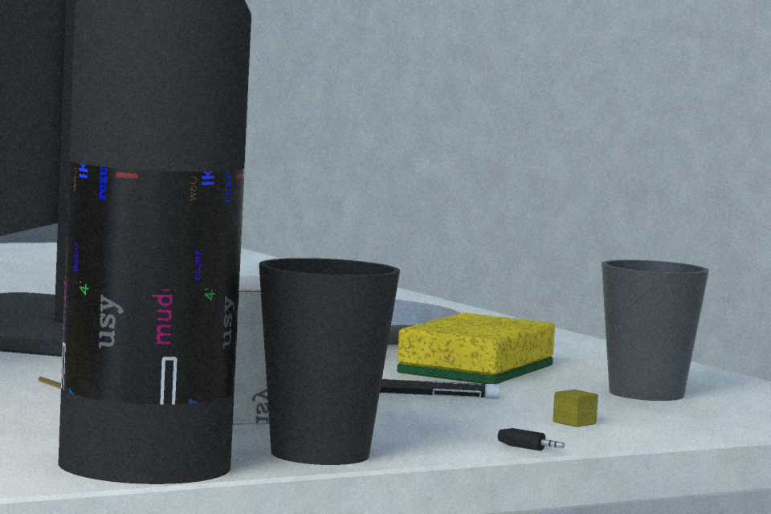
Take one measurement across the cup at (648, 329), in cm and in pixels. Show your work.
Physical size ~ 5.8 cm
Opposite edges: (605, 328), (696, 332)
Size in the image = sqrt((696 - 605)**2 + (332 - 328)**2) = 91 px
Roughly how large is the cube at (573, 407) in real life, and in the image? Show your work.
Physical size ~ 2.6 cm
Opposite edges: (553, 406), (596, 409)
Size in the image = sqrt((596 - 553)**2 + (409 - 406)**2) = 43 px
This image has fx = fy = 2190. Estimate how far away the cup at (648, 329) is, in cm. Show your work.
Distance from the camera = focal length * physical size / size in the image = 2190 * 5.8 / 91 = 139.6 cm
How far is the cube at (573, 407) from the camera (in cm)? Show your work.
Distance from the camera = focal length * physical size / size in the image = 2190 * 2.6 / 43 = 132.4 cm
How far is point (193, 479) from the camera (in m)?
1.090
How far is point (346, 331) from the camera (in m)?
1.135
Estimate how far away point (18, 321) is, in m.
1.527
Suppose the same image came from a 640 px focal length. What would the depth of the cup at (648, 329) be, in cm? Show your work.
Distance from the camera = focal length * physical size / size in the image = 640 * 5.8 / 91 = 40.8 cm
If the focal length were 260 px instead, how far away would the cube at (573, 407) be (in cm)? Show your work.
Distance from the camera = focal length * physical size / size in the image = 260 * 2.6 / 43 = 15.7 cm
